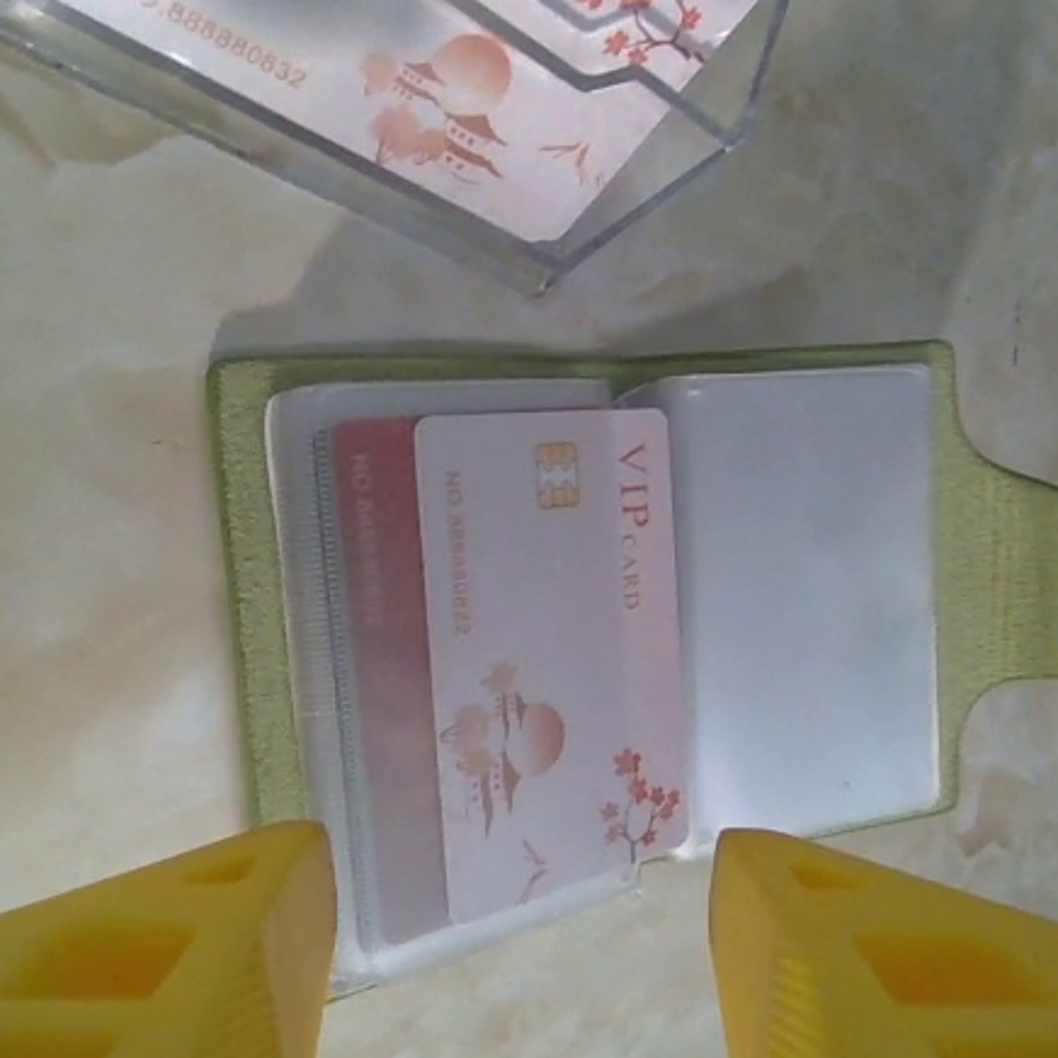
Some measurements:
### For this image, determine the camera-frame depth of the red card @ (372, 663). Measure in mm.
It's 151 mm away.

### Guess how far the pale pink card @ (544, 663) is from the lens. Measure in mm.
Around 169 mm.

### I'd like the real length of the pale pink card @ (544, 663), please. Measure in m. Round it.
It's about 0.09 m long.

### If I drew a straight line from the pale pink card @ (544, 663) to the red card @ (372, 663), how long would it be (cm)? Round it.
roughly 3 cm

